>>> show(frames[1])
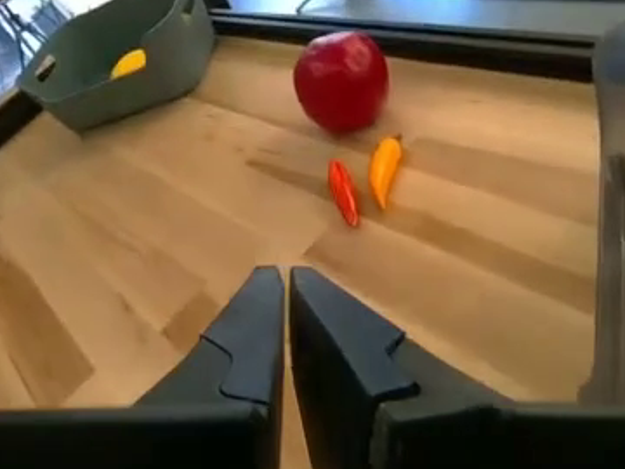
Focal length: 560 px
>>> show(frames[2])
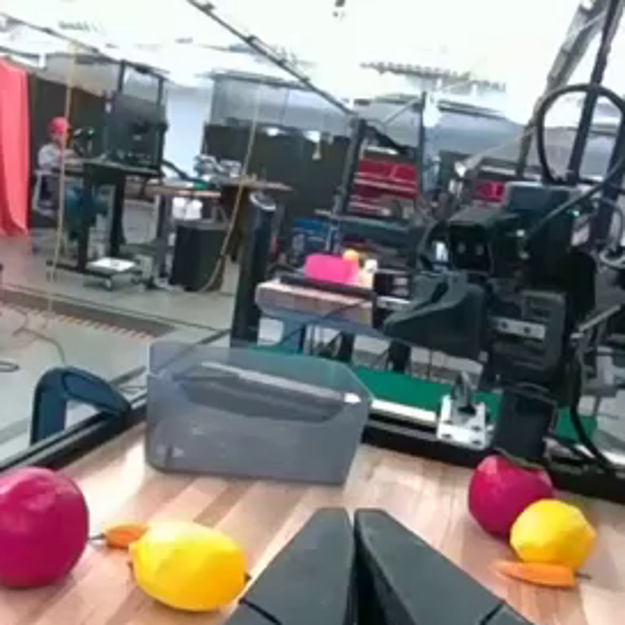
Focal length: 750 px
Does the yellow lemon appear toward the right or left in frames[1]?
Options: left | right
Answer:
left
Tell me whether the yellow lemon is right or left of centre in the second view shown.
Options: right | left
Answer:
left
